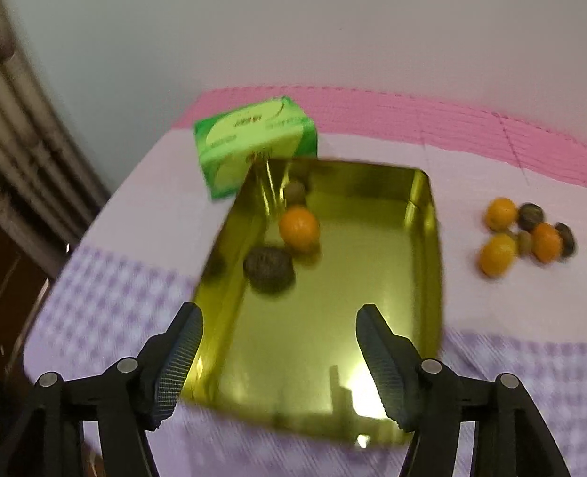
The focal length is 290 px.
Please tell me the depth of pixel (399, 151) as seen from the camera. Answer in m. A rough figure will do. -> Around 0.35 m
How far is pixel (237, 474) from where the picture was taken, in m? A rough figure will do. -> Around 0.16 m
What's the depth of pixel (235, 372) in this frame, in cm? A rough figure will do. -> Around 22 cm
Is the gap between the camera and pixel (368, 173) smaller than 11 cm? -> Nope
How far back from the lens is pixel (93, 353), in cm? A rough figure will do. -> Around 23 cm
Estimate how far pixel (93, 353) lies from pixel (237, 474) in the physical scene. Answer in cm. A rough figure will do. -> Around 19 cm
